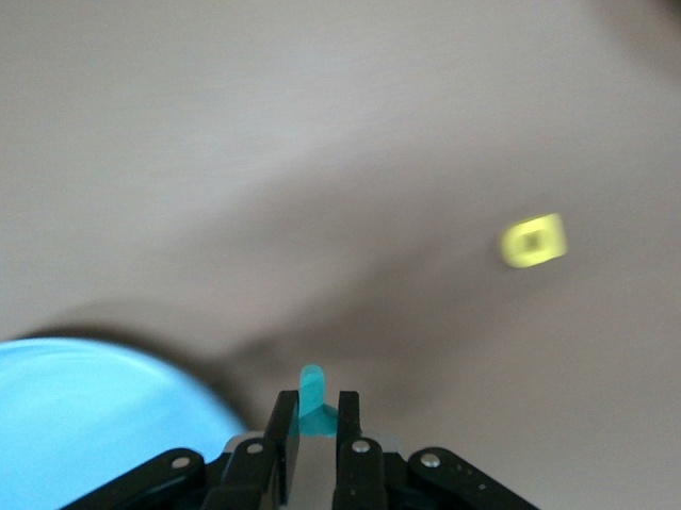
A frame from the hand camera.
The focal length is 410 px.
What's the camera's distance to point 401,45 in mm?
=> approx. 204mm
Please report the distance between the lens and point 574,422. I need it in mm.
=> approx. 246mm
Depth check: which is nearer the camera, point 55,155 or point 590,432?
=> point 55,155
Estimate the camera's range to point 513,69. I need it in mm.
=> approx. 210mm
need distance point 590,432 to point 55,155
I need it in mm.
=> approx. 336mm
